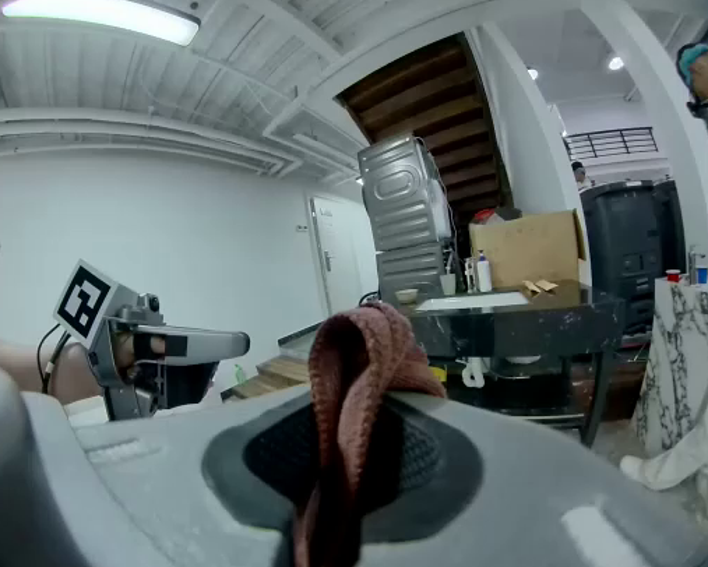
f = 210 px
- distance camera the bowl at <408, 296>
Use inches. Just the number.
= 40.3
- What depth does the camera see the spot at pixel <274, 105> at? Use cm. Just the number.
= 165.9
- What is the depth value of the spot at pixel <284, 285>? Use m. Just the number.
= 2.624
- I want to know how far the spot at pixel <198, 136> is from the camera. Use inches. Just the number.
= 58.9
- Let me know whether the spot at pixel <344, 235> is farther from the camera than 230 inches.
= nope
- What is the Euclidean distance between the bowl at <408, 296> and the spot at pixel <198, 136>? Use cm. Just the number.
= 236.7
